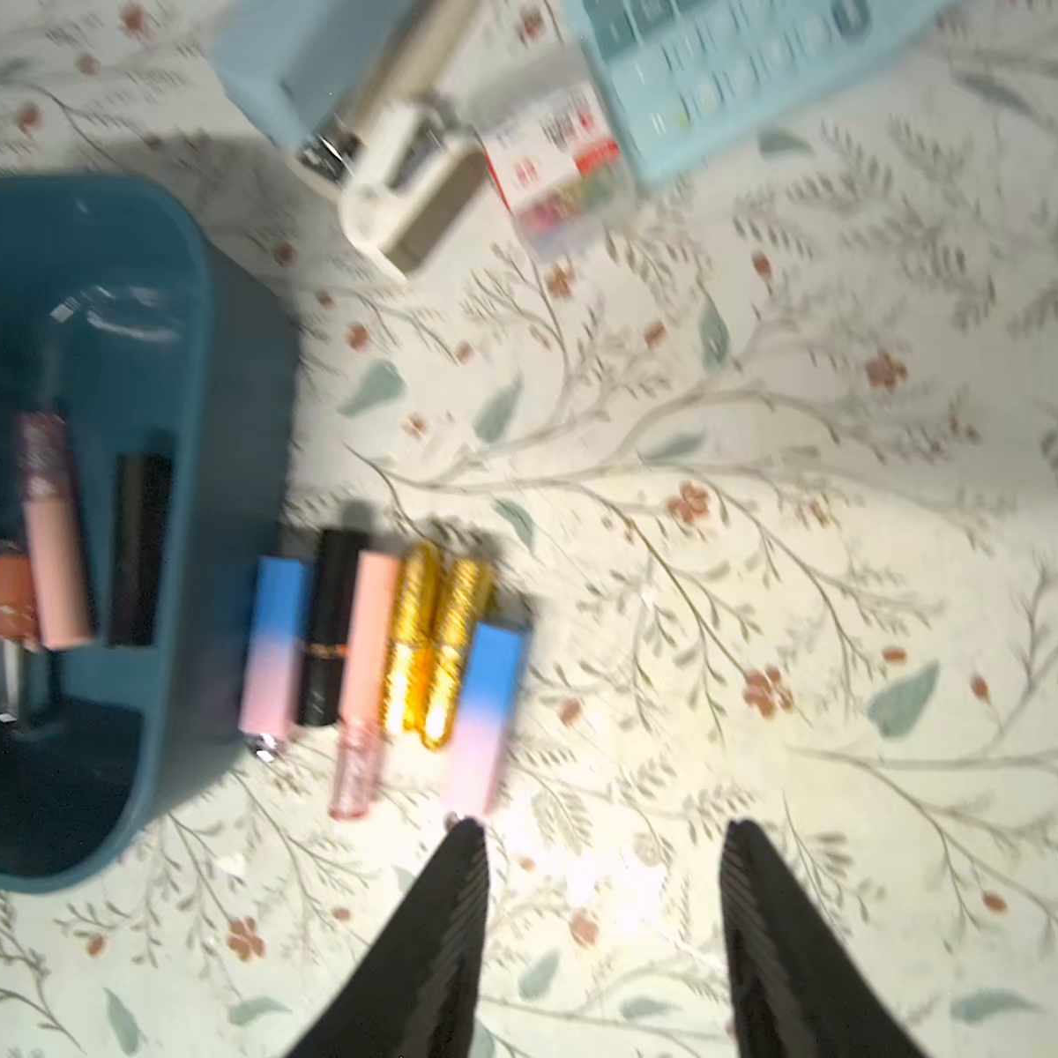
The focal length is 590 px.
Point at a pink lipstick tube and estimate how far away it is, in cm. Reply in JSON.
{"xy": [40, 431], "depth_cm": 28.0}
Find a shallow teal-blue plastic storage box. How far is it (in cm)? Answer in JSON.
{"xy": [58, 292], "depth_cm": 28.0}
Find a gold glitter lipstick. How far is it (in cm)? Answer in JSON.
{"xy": [470, 585], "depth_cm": 24.3}
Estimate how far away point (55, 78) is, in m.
0.315
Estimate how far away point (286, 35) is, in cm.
21.7
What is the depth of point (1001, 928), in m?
0.216
